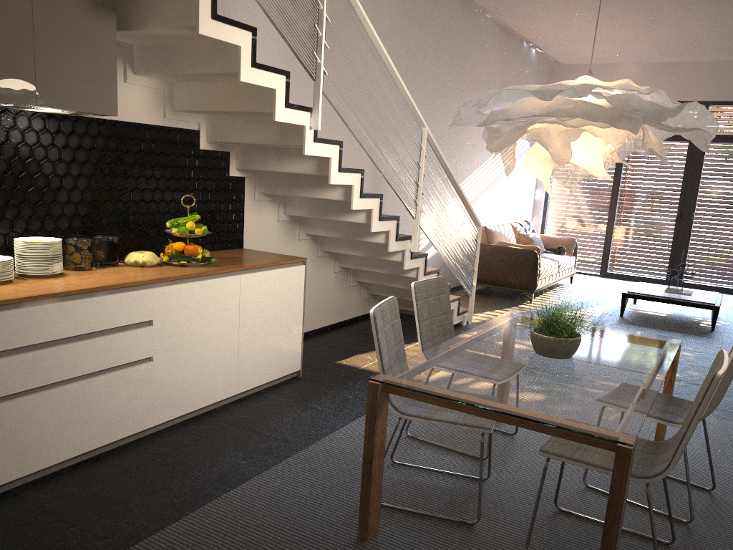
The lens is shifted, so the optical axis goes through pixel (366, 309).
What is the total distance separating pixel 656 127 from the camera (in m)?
2.51

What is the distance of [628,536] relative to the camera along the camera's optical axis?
2.83 m

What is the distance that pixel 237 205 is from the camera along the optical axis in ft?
15.3

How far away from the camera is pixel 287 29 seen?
11.3 feet

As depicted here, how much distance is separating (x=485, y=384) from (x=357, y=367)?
2.53m

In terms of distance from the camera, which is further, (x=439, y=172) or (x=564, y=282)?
(x=564, y=282)

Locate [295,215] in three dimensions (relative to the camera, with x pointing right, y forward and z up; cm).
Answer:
(-57, 510, 76)

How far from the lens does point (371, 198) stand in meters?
4.60

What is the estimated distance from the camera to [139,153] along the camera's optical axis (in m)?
3.87

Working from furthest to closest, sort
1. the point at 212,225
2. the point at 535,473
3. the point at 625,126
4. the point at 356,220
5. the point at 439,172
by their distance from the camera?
the point at 439,172 → the point at 356,220 → the point at 212,225 → the point at 535,473 → the point at 625,126

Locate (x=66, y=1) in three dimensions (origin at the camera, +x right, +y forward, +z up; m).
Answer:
(-1.40, 2.96, 1.44)

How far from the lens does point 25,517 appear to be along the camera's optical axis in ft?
8.78

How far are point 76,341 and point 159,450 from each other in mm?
740

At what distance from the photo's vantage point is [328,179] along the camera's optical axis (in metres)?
4.54

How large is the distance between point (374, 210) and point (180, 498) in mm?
2547

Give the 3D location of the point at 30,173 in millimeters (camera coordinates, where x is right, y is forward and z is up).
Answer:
(-1750, 3301, 709)

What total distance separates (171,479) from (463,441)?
1.65 m

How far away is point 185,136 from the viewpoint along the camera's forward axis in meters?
4.15

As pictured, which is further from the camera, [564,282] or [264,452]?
[564,282]

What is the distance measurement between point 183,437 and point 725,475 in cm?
302

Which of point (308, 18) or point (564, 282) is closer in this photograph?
point (308, 18)

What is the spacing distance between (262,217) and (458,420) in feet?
9.03

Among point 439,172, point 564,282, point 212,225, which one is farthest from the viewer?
point 564,282
